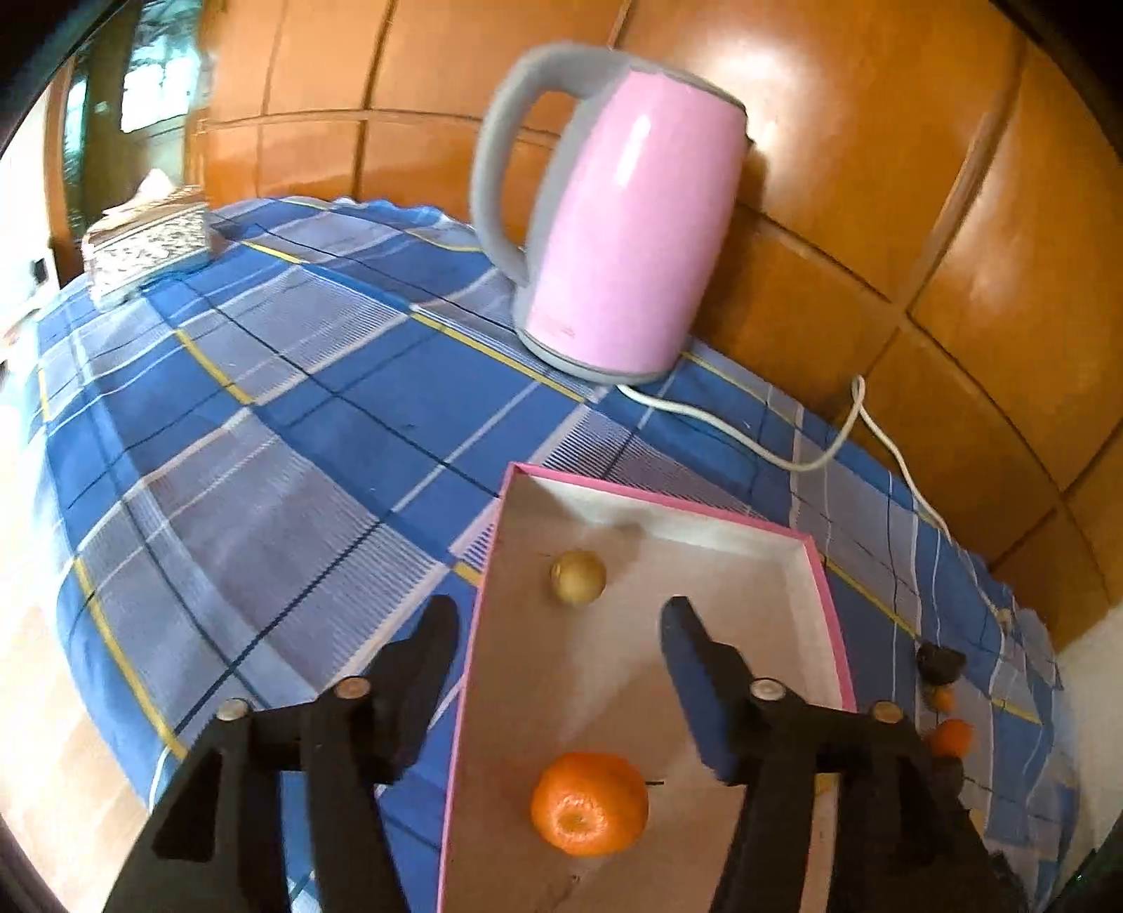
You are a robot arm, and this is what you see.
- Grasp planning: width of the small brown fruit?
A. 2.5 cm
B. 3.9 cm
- A. 2.5 cm
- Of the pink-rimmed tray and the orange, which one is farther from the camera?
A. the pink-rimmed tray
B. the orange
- A. the pink-rimmed tray
